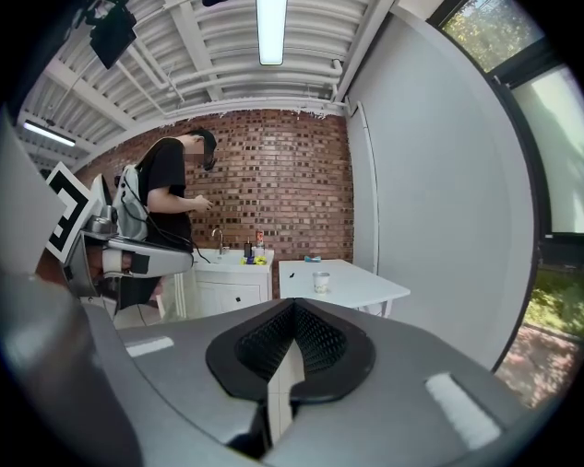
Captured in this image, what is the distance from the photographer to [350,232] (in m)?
1.396

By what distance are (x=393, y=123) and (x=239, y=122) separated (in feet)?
5.074

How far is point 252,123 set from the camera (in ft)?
4.257

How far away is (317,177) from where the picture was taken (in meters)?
1.362

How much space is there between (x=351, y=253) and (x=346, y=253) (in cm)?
6.6

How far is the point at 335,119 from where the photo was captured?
136.0cm

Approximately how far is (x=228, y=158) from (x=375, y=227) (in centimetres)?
156.6

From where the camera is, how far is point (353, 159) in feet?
4.329

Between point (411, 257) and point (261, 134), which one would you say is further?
point (261, 134)

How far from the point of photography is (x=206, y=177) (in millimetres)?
1284

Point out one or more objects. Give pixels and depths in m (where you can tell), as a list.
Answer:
- brick wall (293,192): 1.351 m
- lit ceiling tube (271,30)

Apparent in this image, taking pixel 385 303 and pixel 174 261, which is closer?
pixel 174 261

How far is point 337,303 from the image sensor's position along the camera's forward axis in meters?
0.476

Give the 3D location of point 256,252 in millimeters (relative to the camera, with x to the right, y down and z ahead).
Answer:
(-301, 167, 1164)

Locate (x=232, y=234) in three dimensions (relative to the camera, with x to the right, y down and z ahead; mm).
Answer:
(-598, 10, 1321)

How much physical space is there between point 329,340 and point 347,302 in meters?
0.504

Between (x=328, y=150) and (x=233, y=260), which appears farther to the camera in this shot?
(x=328, y=150)

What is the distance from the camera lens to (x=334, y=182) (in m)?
1.374
